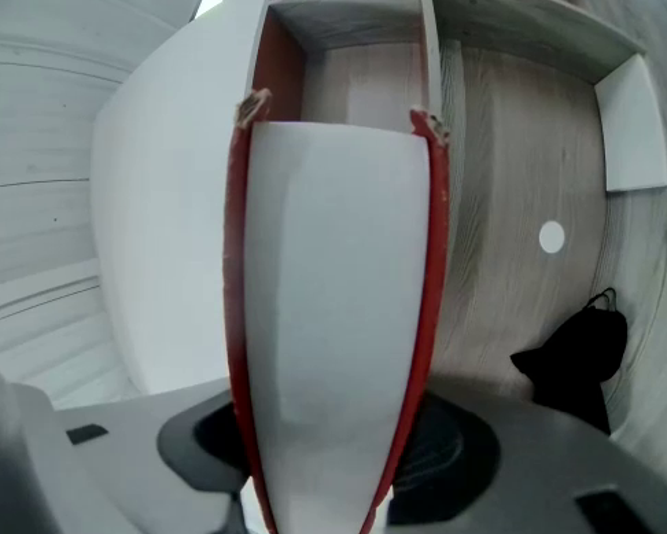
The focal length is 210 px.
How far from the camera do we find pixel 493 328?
287 millimetres

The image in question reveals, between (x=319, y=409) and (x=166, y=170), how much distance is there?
2.376 feet

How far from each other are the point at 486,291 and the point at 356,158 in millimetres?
339

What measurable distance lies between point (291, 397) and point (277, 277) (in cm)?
3.9

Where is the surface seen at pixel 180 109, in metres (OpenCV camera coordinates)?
(-0.427, -0.454, 0.424)

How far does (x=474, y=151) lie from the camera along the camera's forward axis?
0.25 m

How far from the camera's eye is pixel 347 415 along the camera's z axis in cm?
6.0

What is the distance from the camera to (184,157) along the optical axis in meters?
0.45

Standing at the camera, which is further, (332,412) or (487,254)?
(487,254)

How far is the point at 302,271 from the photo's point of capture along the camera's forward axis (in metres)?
0.05

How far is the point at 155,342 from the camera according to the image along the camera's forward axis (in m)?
0.73

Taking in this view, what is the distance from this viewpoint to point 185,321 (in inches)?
23.12

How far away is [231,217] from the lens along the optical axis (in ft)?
0.15

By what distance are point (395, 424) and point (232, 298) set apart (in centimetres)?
7.1

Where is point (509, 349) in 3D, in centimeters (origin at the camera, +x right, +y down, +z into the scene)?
(30.3, 13.8, 28.0)

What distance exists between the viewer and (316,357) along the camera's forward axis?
0.177ft

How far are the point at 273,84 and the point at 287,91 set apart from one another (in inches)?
1.43

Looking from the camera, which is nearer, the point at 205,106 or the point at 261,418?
the point at 261,418

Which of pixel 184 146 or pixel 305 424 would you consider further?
pixel 184 146

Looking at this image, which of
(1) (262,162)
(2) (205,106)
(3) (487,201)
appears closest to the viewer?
(1) (262,162)

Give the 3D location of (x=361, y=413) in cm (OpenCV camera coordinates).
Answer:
(1.0, 4.9, 6.1)

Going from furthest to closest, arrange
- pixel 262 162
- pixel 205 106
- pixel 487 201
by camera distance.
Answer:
pixel 205 106 → pixel 487 201 → pixel 262 162

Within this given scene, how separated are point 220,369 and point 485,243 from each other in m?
0.77
